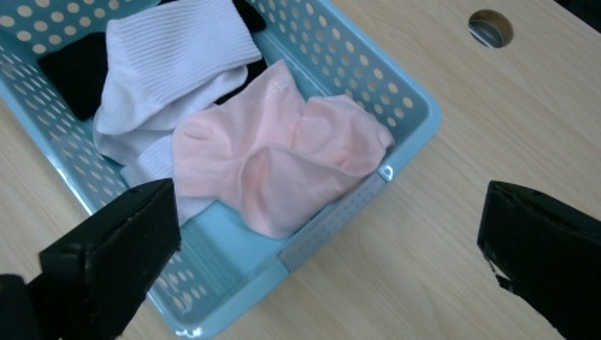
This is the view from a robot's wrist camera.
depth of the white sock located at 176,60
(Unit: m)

0.250 meters

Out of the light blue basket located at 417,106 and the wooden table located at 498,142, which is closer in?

The light blue basket

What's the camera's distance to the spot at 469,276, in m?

0.256 meters

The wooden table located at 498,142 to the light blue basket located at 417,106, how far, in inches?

5.3 inches

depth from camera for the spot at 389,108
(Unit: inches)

9.5 inches

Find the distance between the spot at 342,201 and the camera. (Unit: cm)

18.4 centimeters

